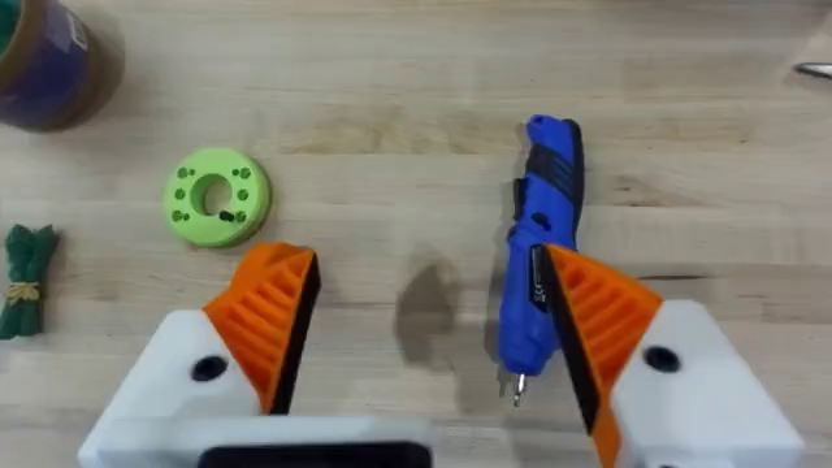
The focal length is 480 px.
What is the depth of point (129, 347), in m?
0.415
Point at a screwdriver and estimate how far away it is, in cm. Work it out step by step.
Position in the image: (550, 183)
Opposite edges: (525, 389), (557, 119)
Size in the image = √((557 − 525)² + (389 − 119)²) = 272 px
Actual size ≈ 21.7 cm
Distance from the camera = focal length × actual size / size in the image = 480 × 21.7 / 272 = 38.3 cm
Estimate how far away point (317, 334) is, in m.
0.402
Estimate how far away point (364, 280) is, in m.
0.406
